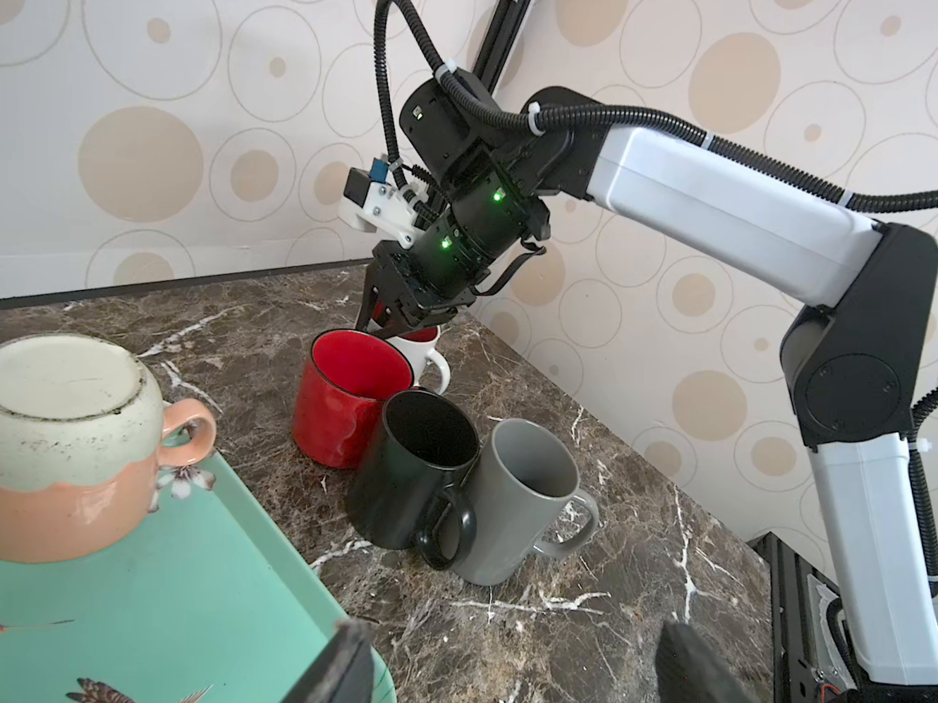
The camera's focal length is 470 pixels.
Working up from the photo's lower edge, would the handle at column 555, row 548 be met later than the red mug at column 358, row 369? no
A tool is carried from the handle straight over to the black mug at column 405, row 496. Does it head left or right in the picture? left
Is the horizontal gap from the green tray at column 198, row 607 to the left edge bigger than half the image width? no
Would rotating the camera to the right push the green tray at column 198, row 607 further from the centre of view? yes
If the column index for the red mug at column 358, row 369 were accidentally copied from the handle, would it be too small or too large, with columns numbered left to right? too large
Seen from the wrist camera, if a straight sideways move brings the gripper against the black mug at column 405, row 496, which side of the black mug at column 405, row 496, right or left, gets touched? right
